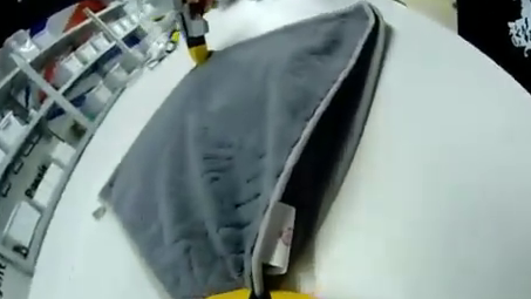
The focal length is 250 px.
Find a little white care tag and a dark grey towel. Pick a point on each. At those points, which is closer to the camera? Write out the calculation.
Little white care tag: pixel (279, 235), depth ≈ 11.6 cm
Dark grey towel: pixel (253, 151), depth ≈ 17.9 cm
Depths: 11.6 < 17.9
Closer to the camera: little white care tag
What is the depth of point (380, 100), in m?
0.155
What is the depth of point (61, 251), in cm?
41.7
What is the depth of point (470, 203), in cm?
8.6
